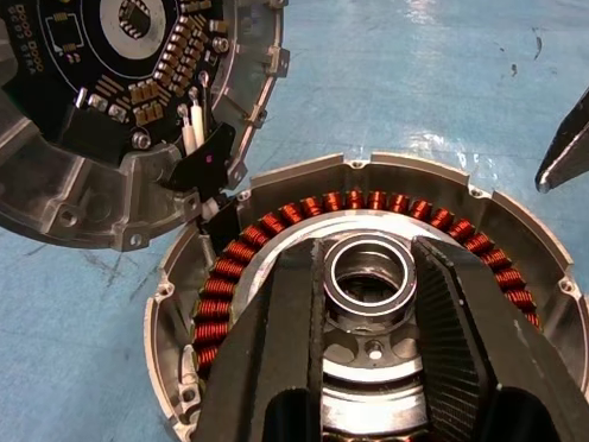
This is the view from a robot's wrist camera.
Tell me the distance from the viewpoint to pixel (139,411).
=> 0.121 m.
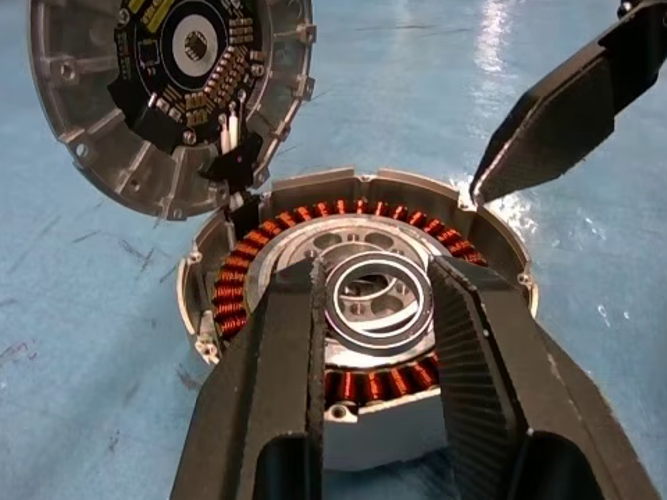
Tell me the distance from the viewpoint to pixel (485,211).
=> 0.166 m.
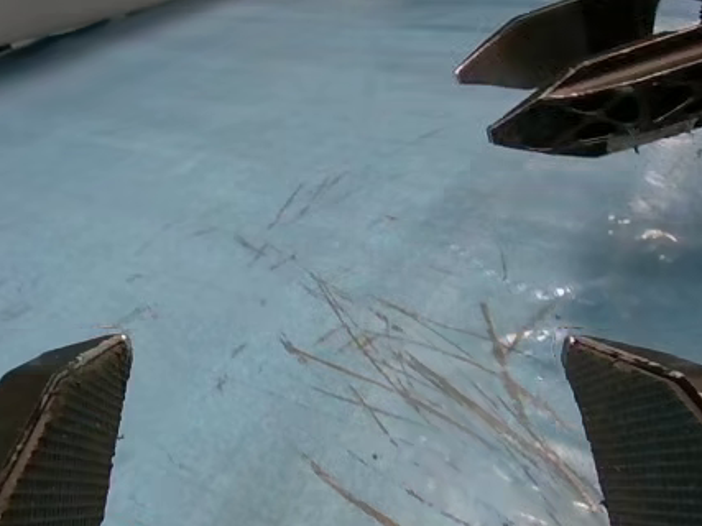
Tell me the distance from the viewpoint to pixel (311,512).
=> 0.150 m.
